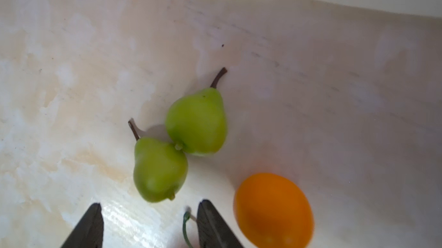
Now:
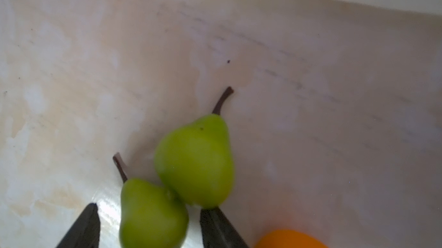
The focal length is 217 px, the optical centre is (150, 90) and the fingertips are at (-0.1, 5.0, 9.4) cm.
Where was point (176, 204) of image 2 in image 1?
[179, 154]
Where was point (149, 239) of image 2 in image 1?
[157, 179]
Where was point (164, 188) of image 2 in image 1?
[169, 141]
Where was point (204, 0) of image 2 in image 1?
out of view
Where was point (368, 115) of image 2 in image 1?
[329, 87]
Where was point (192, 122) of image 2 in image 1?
[194, 93]
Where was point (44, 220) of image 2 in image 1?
[69, 175]
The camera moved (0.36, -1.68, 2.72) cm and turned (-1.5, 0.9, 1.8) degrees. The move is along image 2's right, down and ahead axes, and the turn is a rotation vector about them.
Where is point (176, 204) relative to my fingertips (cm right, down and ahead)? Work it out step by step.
Same point in image 1: (179, 154)
Lens distortion: small
Without the rotation = (179, 154) rotated by (1.5, -0.9, -1.8) degrees = (177, 147)
Parallax in y = 147 − 204 = -57 px
Pixels from centre = 147 − 90 = 57 px
Depth = (focal length × move down − pixels from centre × move ahead) / parallax = (217 × (-1.68) − 57 × 2.72) / (-57) = (-364.56 − 155.04) / (-57) = -519.6 / (-57) = 9.1 cm
Right of the camera ≈ 1.1 cm
Down from the camera ≈ 4.5 cm
Offset = (right, down, depth) − fingertips = (1.1, 4.5, 9.1) − (-0.1, 5.0, 9.4) = (1.2, -0.5, -0.3) cm
Would closing now pinch that exact spot? yes
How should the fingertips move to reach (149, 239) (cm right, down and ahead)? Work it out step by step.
Same point in image 1: (157, 179)
Lens distortion: small
Without the rotation = (157, 179) rotated by (1.5, -0.9, -1.8) degrees = (156, 172)
Parallax in y = 172 − 239 = -67 px
Pixels from centre = 172 − 90 = 82 px
Depth = (focal length × move down − pixels from centre × move ahead) / parallax = (217 × (-1.68) − 82 × 2.72) / (-67) = (-364.56 − 223.04) / (-67) = -587.6 / (-67) = 8.8 cm
Right of the camera ≈ 0.0 cm
Down from the camera ≈ 5.7 cm
Offset = (right, down, depth) − fingertips = (0.0, 5.7, 8.8) − (-0.1, 5.0, 9.4) = (0.1, 0.7, -0.6) cm
Would closing now pinch that exact spot? yes
